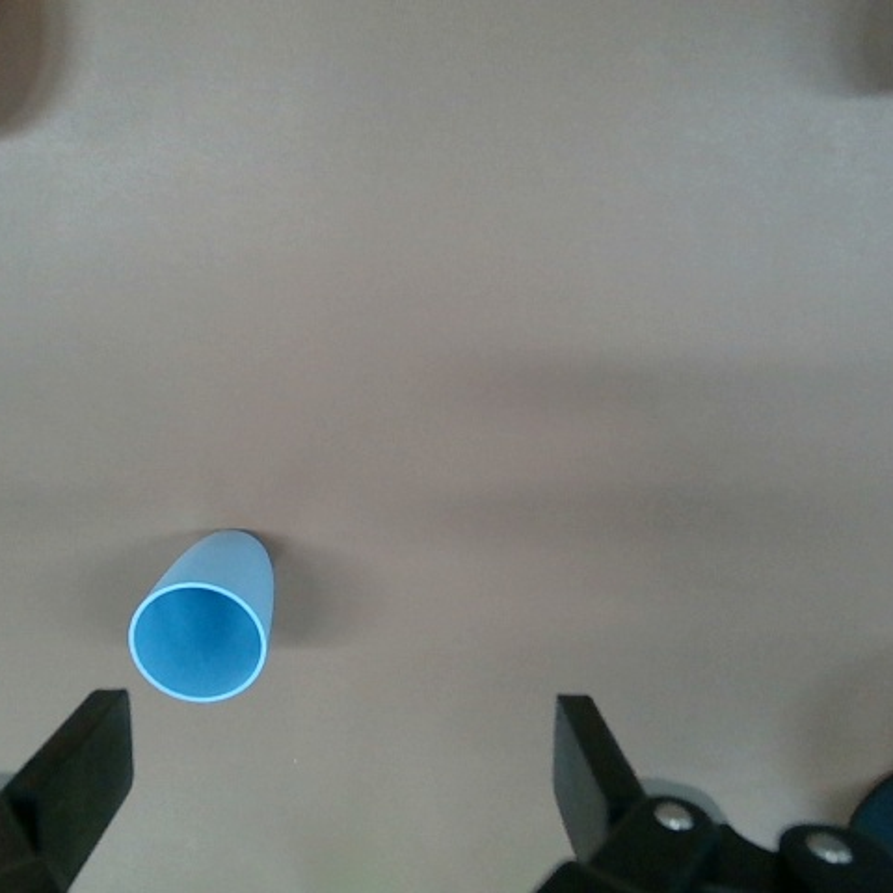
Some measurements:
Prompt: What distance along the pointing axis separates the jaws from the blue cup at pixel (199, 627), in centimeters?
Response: 30.7

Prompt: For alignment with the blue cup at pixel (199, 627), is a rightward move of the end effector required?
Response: No.

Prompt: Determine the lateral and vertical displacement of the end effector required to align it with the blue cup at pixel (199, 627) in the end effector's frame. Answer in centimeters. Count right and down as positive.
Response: [-11.7, 9.5]

